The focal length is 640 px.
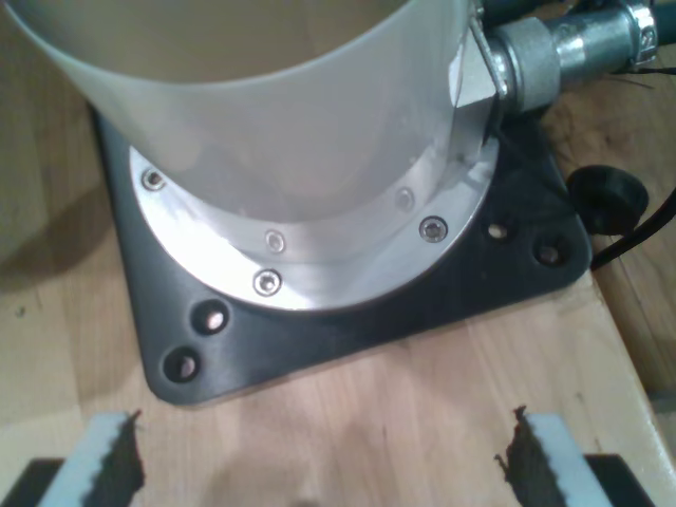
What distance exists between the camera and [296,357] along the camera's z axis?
204 mm

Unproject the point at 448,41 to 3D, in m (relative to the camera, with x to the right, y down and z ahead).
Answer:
(0.022, -0.044, 0.131)

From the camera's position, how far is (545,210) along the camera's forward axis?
20.9cm

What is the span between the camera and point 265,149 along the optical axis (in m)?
0.125

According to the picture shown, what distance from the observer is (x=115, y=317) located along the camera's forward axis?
21.8cm

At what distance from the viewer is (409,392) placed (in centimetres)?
20.2

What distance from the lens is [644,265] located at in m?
0.923

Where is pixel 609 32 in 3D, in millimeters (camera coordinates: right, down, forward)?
(77, -64, 184)

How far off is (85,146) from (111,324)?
0.225 ft

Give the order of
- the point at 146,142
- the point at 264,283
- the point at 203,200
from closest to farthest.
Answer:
the point at 146,142 < the point at 203,200 < the point at 264,283

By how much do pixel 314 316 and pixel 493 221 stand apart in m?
0.066

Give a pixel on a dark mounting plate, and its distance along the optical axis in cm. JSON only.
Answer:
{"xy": [350, 317], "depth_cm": 20.5}

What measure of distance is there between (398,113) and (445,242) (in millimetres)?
72

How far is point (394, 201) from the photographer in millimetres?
186

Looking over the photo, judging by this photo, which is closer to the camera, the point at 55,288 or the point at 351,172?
the point at 351,172

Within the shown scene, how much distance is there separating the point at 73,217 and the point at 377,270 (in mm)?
113

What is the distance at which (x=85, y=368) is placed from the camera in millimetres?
215

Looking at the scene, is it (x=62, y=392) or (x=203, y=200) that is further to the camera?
(x=62, y=392)
